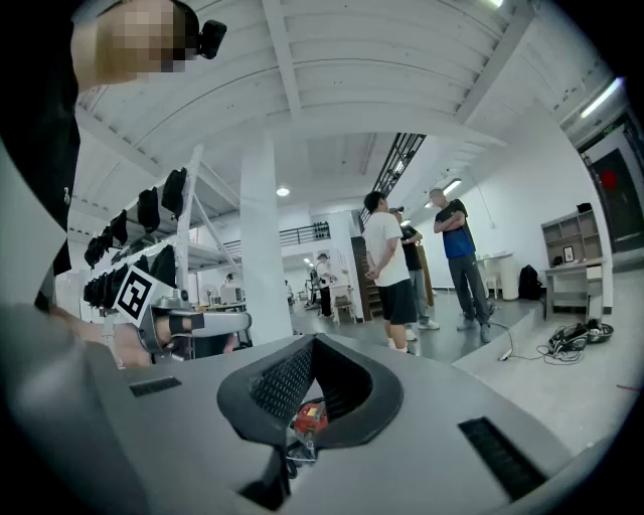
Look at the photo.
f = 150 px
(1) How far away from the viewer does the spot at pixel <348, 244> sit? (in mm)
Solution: 3179mm
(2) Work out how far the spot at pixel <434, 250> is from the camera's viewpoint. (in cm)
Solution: 381.5cm
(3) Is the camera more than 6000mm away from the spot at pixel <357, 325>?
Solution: no
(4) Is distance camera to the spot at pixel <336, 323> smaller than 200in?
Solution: yes
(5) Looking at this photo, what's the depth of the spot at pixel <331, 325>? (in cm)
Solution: 290.4cm
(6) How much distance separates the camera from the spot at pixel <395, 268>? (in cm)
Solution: 125.7cm
